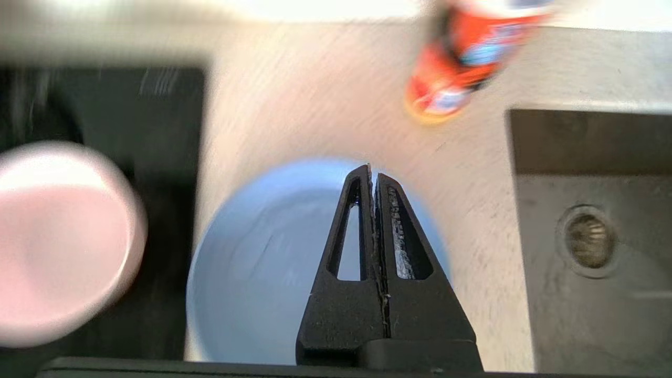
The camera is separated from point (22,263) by 25.0 centimetres.
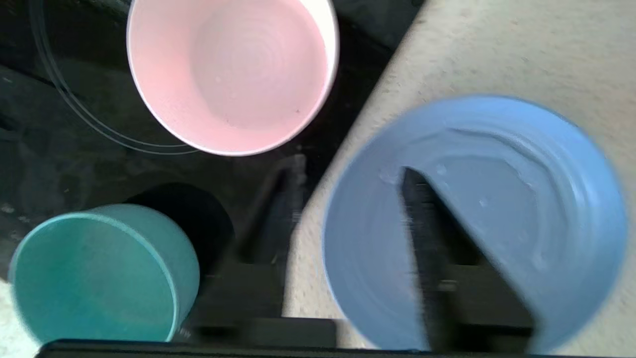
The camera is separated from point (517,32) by 22.4 centimetres.
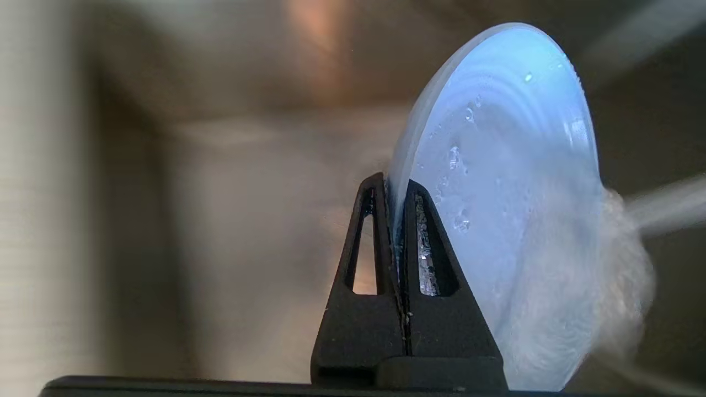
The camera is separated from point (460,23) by 27.2 centimetres.
